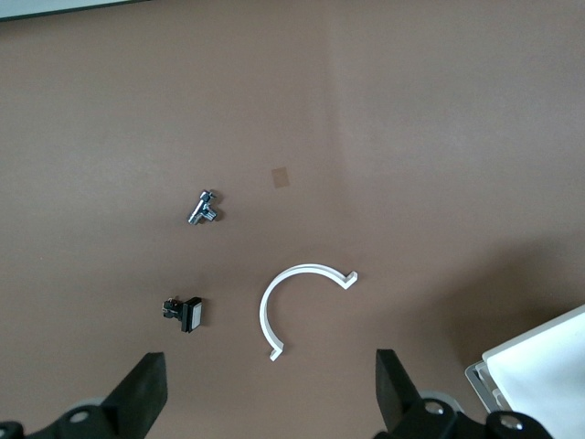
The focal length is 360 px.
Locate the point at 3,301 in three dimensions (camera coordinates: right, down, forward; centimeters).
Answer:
(-52.2, 13.9, 62.8)

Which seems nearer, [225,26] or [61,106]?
[225,26]

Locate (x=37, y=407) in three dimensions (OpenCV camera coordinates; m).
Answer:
(-0.481, 0.342, 0.655)

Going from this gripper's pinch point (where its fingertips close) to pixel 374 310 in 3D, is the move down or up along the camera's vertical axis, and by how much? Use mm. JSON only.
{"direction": "down", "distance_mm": 78}

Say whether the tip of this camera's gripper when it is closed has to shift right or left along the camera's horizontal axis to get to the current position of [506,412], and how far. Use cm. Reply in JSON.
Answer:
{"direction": "right", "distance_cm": 7.1}

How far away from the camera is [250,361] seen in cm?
60.2

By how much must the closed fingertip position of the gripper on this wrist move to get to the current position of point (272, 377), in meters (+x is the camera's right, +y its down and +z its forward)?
(-0.028, 0.200, 0.439)

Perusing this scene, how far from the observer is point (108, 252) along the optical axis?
1.954 ft

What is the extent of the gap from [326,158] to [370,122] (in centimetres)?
8.4

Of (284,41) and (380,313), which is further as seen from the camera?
(380,313)

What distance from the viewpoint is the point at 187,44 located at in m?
0.532

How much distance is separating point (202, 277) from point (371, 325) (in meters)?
0.288

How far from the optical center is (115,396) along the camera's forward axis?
116 mm

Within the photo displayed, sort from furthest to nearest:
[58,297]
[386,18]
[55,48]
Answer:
1. [58,297]
2. [55,48]
3. [386,18]

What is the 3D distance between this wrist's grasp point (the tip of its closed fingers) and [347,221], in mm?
403

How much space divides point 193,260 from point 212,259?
0.033m

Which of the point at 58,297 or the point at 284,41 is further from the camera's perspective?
the point at 58,297

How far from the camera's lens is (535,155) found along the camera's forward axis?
512 mm

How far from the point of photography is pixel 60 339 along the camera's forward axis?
629mm

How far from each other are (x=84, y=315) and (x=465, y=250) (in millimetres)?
649

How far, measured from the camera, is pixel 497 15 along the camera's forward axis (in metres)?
0.489

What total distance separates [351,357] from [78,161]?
1.814ft

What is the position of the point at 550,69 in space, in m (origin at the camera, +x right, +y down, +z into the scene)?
(0.359, -0.217, 0.493)

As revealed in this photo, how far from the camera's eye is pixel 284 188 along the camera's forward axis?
1.812 ft

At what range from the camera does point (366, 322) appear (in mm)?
573

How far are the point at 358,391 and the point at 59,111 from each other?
2.208 ft

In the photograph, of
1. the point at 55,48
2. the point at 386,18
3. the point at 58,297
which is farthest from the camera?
the point at 58,297
